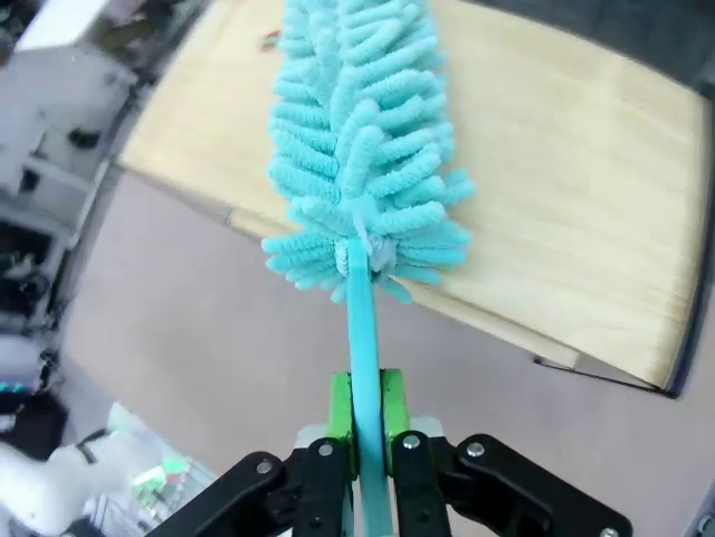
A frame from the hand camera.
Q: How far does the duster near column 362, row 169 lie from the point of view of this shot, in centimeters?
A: Depth: 14.1 cm.
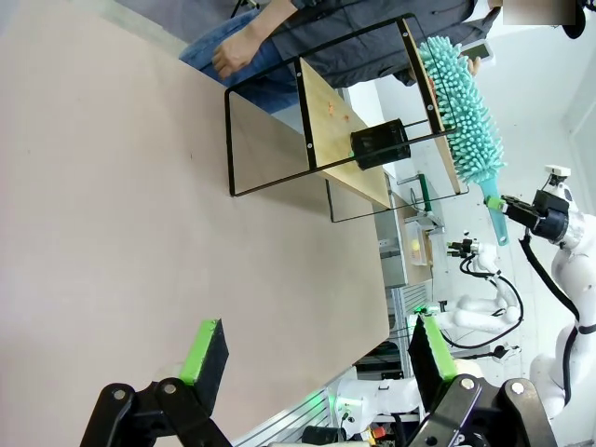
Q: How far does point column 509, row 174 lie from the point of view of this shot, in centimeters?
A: Depth: 309.4 cm.
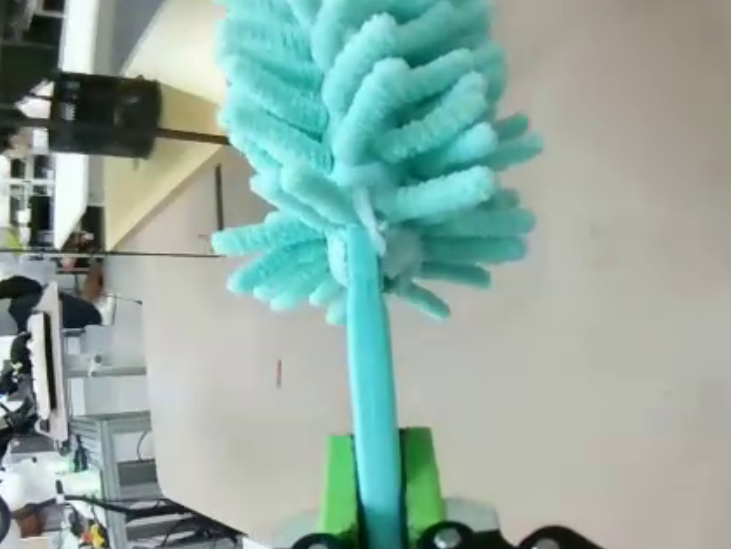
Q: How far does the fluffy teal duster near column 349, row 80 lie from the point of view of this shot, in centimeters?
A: Depth: 14.2 cm.
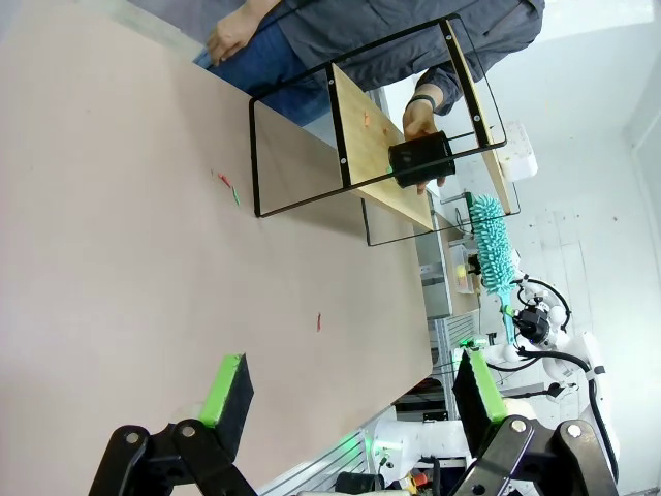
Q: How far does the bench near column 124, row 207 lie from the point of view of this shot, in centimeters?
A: Depth: 35.5 cm.
